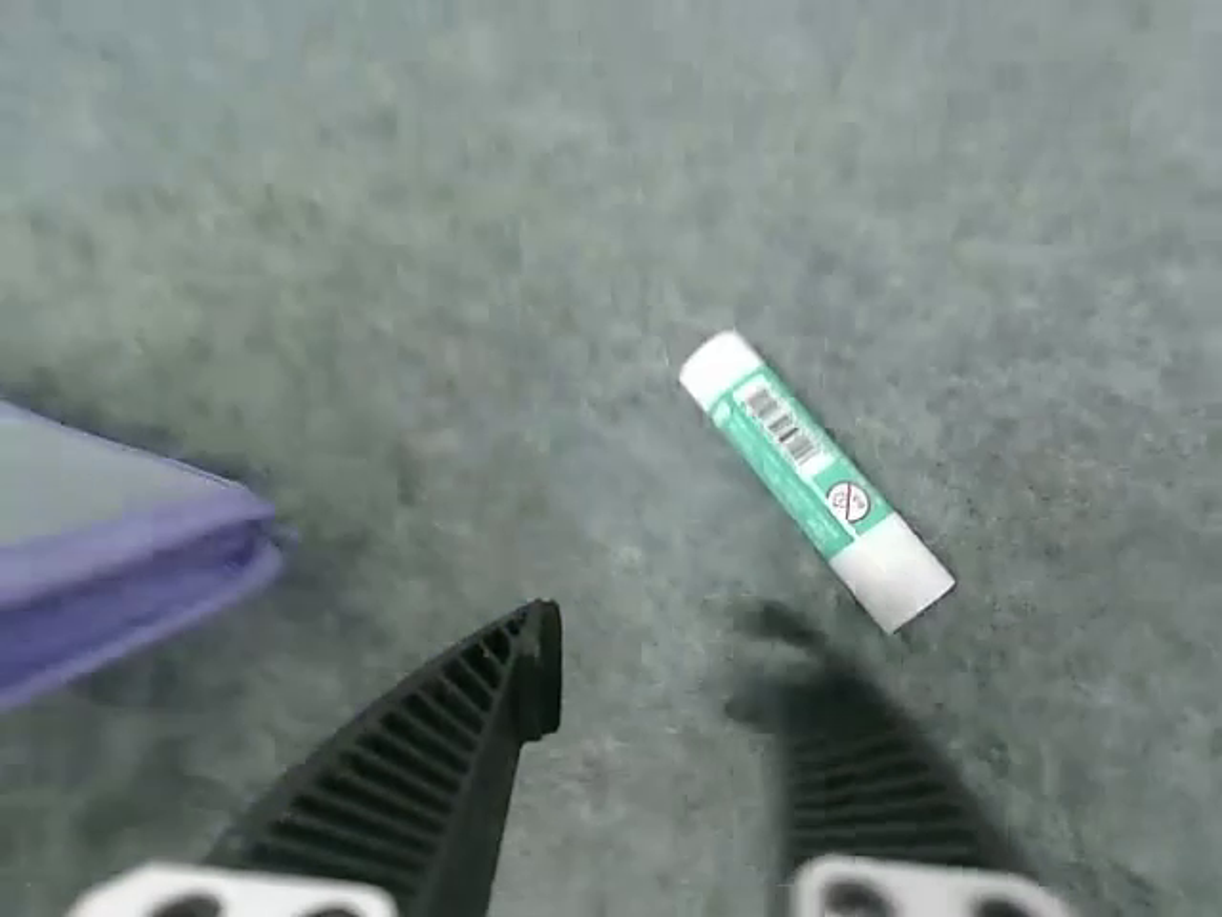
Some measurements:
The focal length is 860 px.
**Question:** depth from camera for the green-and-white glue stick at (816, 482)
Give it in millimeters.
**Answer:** Around 205 millimeters.

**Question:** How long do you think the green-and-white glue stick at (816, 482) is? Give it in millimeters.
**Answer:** That's around 84 millimeters.

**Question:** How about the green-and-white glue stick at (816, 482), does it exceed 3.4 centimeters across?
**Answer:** No

